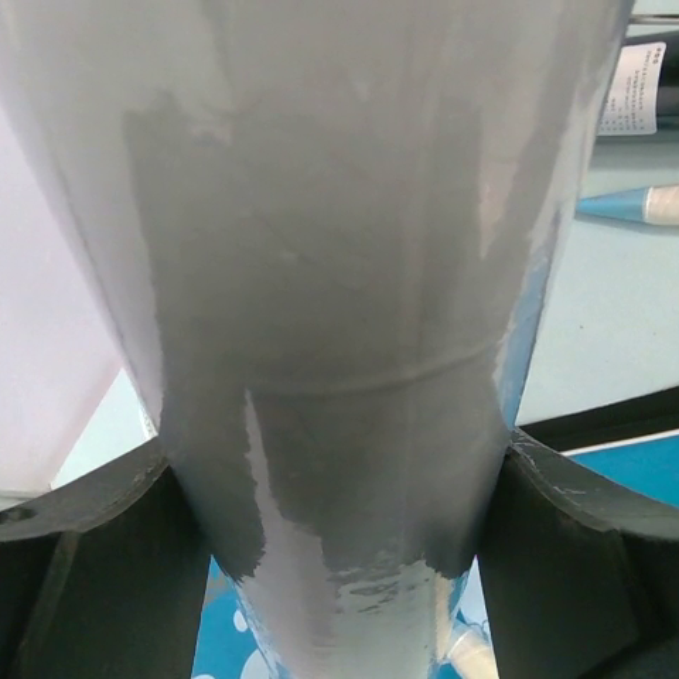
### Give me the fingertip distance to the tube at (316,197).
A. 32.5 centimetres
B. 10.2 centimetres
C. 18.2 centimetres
B.

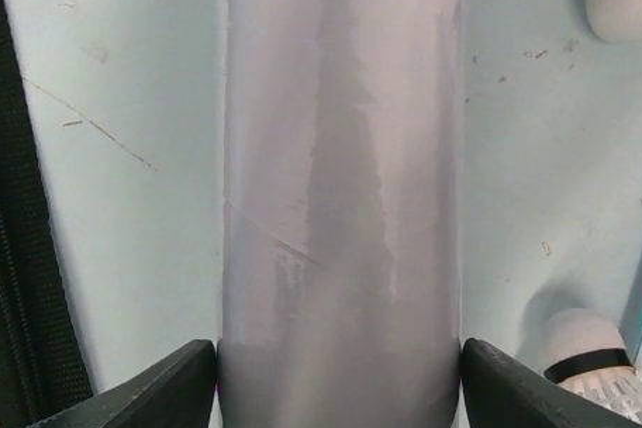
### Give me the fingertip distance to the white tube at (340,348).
1.8 centimetres

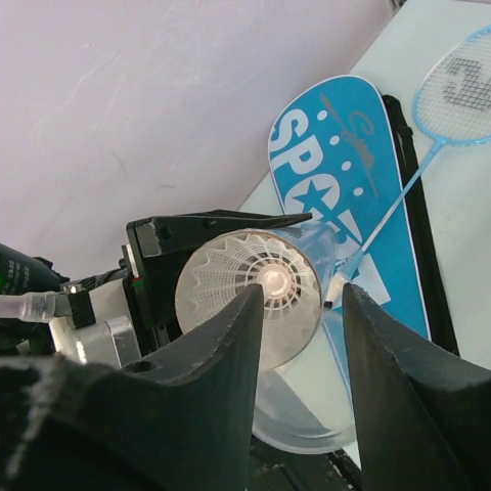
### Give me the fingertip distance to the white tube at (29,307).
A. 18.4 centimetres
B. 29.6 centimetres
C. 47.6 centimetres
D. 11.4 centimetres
D.

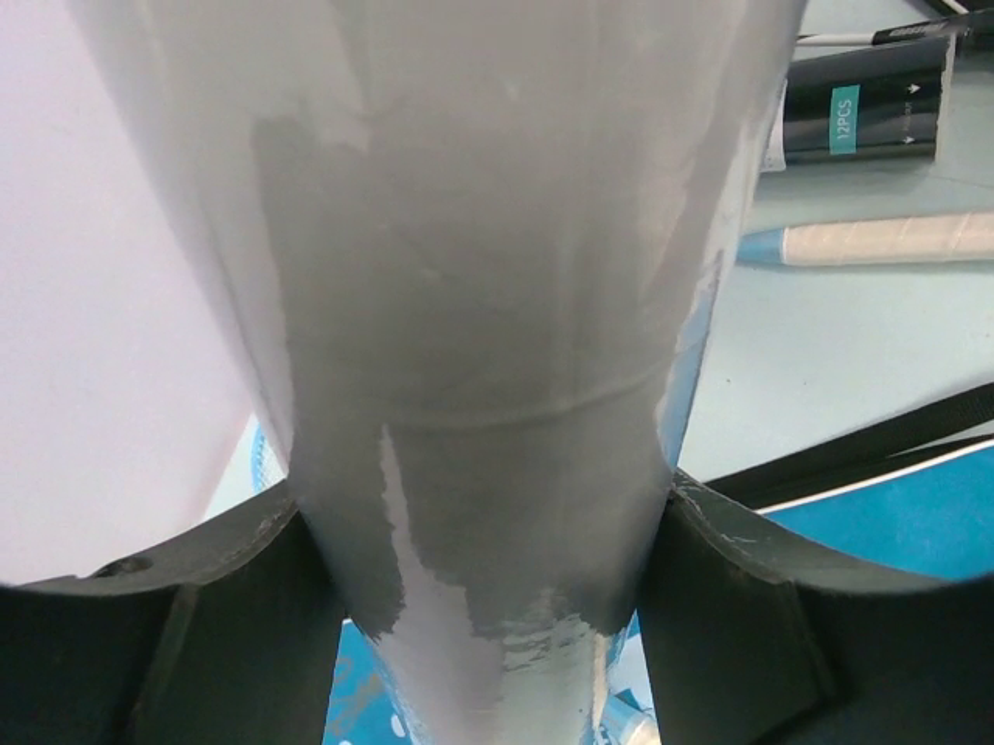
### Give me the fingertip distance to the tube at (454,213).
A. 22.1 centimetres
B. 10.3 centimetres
B.

